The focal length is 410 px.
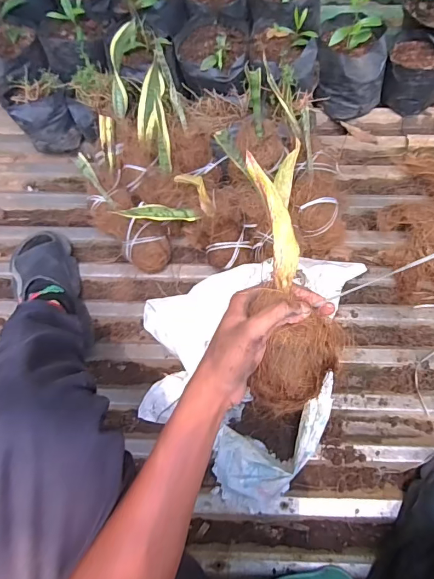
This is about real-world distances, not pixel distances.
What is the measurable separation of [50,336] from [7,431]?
18.0cm

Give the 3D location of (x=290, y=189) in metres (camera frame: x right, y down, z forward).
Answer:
(0.140, -0.185, 0.752)

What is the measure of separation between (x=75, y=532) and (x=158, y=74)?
2.440ft

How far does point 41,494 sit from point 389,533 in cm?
53.4

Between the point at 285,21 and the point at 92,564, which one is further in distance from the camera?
the point at 285,21

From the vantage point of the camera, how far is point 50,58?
0.92 metres

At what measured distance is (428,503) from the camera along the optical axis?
59.5cm

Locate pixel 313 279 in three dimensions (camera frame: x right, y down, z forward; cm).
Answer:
(15.6, -1.6, 63.8)

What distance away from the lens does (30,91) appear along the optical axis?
0.89 metres

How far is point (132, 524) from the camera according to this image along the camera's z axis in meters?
0.33

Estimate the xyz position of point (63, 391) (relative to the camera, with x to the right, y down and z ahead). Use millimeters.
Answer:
(-134, 91, 391)

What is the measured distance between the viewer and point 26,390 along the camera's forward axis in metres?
0.38

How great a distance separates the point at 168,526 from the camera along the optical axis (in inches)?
13.24

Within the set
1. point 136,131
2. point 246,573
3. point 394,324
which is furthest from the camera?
point 136,131

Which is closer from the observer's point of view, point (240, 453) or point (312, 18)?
point (240, 453)

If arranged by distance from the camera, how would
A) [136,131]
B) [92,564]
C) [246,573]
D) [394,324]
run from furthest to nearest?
[136,131] > [394,324] > [246,573] > [92,564]

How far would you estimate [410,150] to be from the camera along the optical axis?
2.844 feet

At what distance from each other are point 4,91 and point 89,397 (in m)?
0.79

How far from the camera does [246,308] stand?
369 mm

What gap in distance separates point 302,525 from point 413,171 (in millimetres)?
713

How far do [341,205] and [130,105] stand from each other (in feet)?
1.58

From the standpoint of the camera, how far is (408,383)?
696 mm

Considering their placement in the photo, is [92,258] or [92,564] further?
[92,258]
